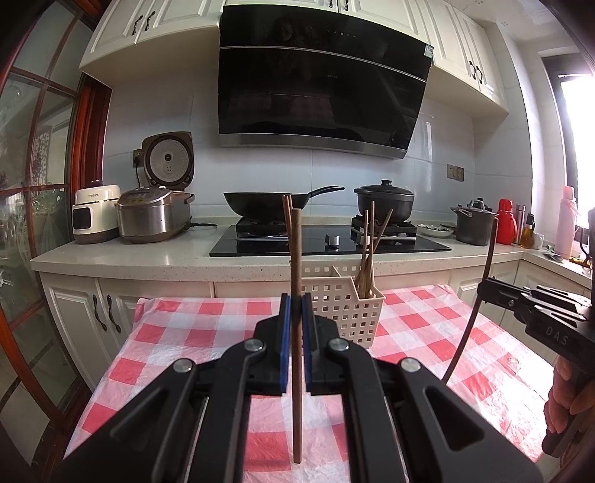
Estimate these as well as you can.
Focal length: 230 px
What's the distance from my viewpoint to the spot at <261, 310>? Answer in a sentence.
I'd say 498 millimetres.
what depth is the spot at <310, 113> at
Tell me briefly.
850 millimetres, roughly.
how far between the checked tablecloth at <193, 334> and the spot at <140, 184>
Tell me briefly.
About 927 millimetres.
